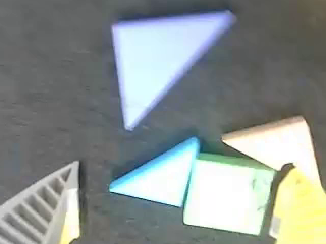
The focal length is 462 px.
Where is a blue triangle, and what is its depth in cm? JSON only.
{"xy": [158, 175], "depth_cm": 21.3}
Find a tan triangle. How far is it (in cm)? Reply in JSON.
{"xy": [276, 144], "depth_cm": 20.1}
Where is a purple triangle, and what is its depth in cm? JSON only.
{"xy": [159, 54], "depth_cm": 19.8}
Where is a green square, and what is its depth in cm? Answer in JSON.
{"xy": [229, 194], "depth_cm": 20.6}
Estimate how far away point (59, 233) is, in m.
0.11
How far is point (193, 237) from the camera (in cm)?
22.7
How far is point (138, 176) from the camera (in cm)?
21.6
